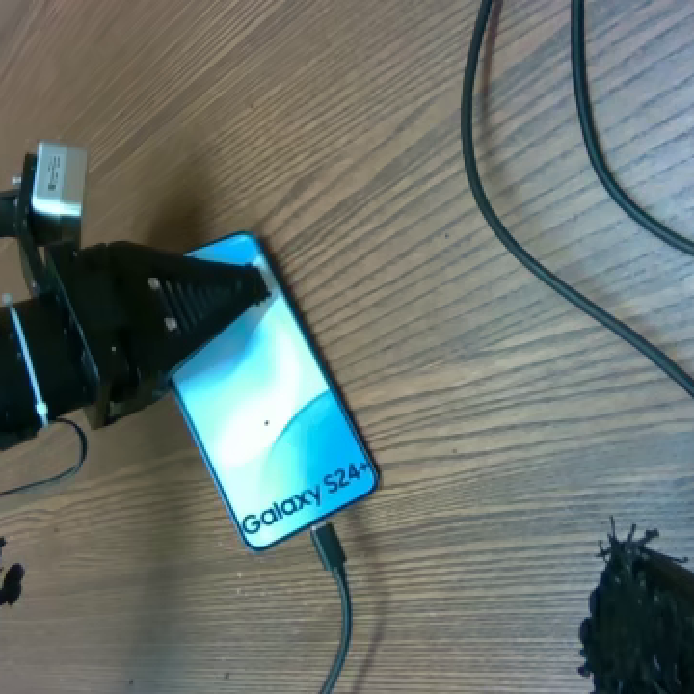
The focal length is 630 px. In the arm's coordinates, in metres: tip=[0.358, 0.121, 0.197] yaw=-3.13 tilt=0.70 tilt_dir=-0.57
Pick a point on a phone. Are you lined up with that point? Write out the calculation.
Phone: at (288, 459)
Spot straight below the gripper: (585, 400)
Offset right in the image ≈ -0.143 m
Offset up in the image ≈ -0.043 m
Image right, in the arm's axes = (cos(yaw), sin(yaw)) = (cos(-3.13), sin(-3.13)) = (-1.000, -0.012)
Image up, in the arm's axes = (-sin(yaw), cos(yaw)) = (0.012, -1.000)
Move = offset right * image right + offset up * image up = -0.143 * (-1.000, -0.012) + (-0.043) * (0.012, -1.000) = (0.142, 0.045) m
New position = tip + move = (0.358, 0.121) + (0.142, 0.045) = (0.500, 0.166) m
Distance to move = sqrt(0.142^2 + 0.045^2) = 0.149 m
Lined up (within 0.02 m)? 0.149 >= 0.02, so no
